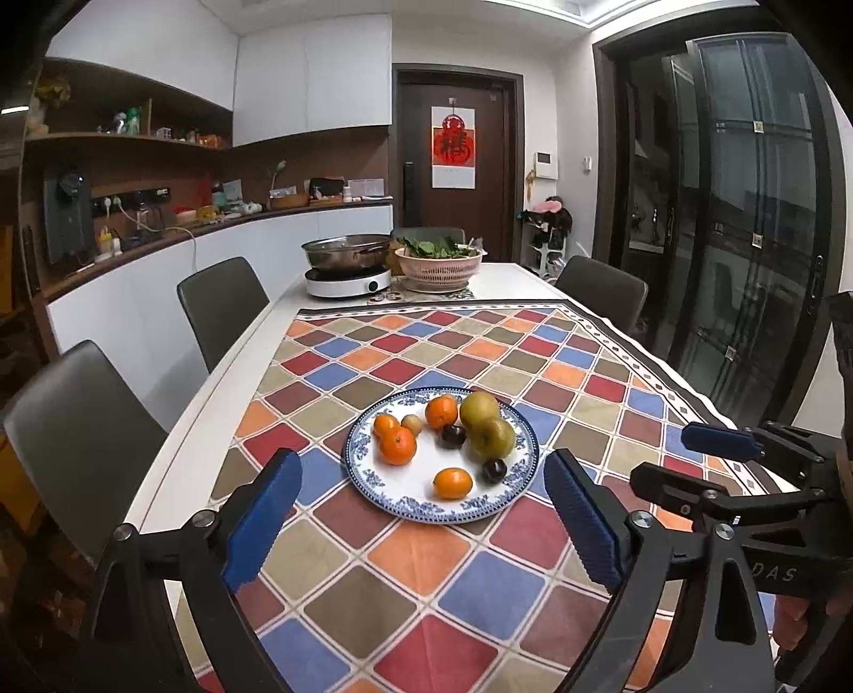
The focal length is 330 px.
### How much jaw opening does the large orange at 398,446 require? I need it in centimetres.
The large orange at 398,446: about 3.8 cm.

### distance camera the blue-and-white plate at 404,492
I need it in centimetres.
About 30.5 cm.

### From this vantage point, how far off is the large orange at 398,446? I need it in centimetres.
I'd estimate 33.1 cm.

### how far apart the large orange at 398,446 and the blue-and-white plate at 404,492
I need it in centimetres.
It comes to 4.9 cm.

